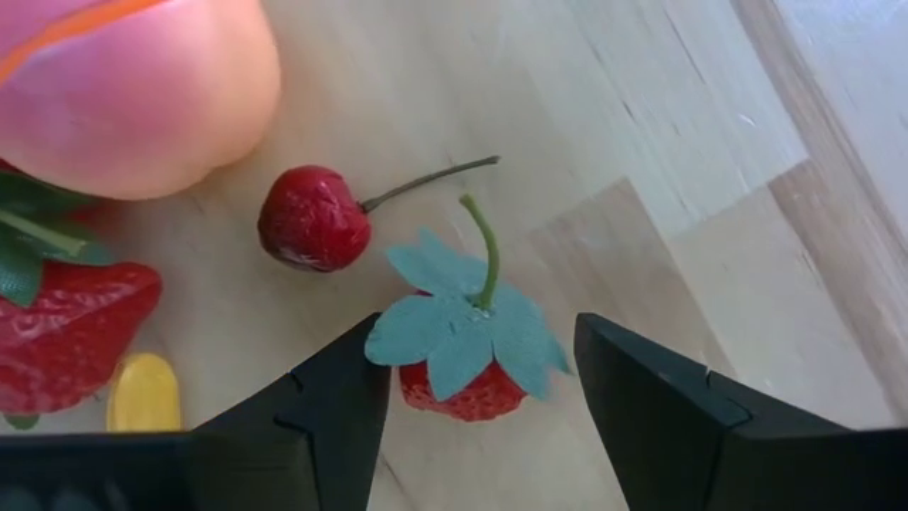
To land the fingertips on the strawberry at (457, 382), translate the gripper 0.9 cm left, 0.3 cm down and 1.5 cm back.
